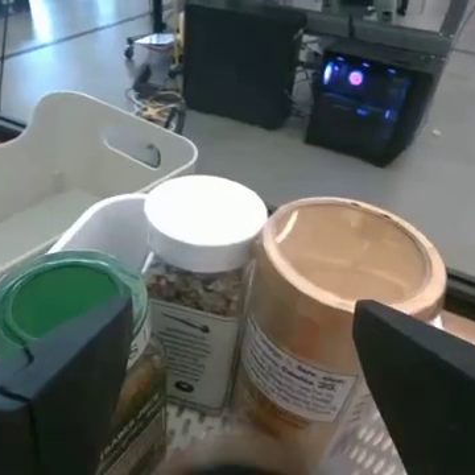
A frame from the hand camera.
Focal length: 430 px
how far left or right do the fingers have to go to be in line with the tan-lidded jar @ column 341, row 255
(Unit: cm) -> right by 3.1 cm
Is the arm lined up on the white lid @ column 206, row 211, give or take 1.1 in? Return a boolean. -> true
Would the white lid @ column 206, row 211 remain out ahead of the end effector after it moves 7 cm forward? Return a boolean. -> false
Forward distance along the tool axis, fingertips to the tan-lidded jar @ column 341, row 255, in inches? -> roughly 1.2 in
